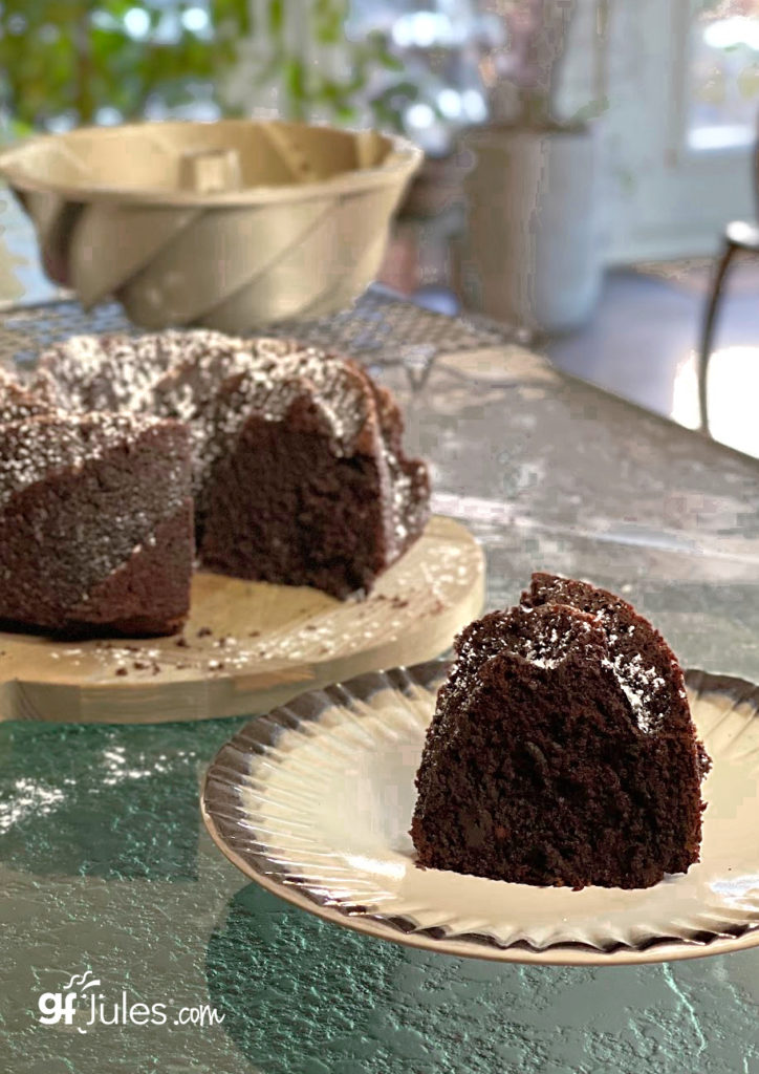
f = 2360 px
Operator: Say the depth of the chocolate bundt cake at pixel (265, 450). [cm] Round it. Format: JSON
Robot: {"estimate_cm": 98}
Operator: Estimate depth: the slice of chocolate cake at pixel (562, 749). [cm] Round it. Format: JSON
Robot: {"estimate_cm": 73}
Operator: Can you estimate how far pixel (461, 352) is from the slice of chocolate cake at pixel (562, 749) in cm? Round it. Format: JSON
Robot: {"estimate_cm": 58}
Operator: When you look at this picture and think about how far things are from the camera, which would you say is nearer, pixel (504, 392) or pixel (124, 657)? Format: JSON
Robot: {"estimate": "pixel (124, 657)"}
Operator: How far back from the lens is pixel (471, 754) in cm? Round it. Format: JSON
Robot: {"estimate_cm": 73}
